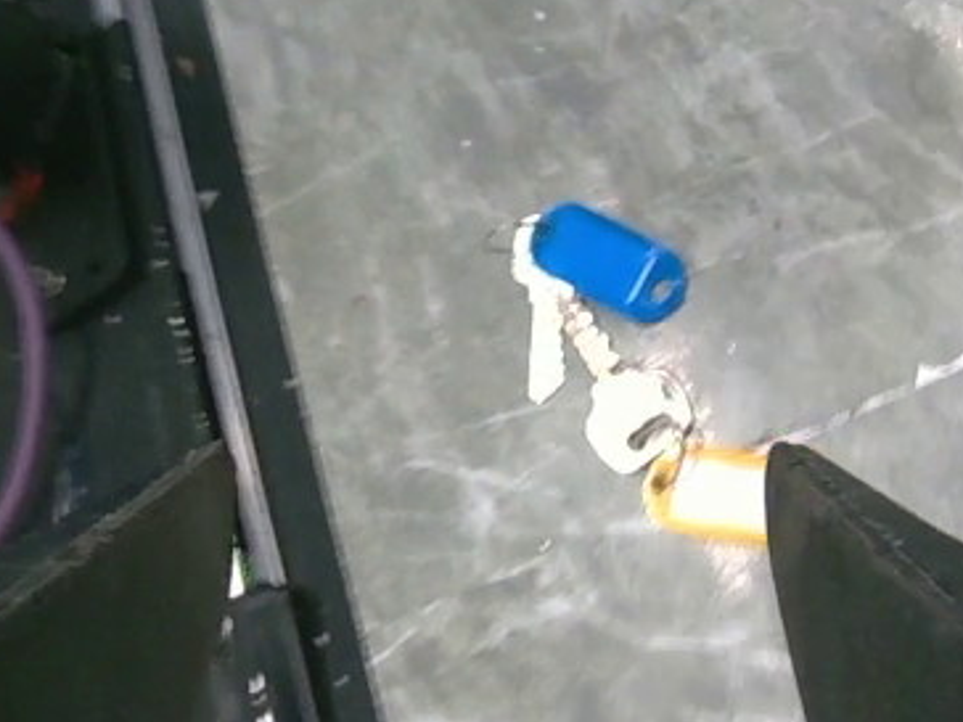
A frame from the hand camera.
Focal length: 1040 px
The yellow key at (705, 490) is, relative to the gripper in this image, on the right.
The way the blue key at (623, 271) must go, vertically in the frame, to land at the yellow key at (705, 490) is down.
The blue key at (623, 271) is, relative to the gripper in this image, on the right.
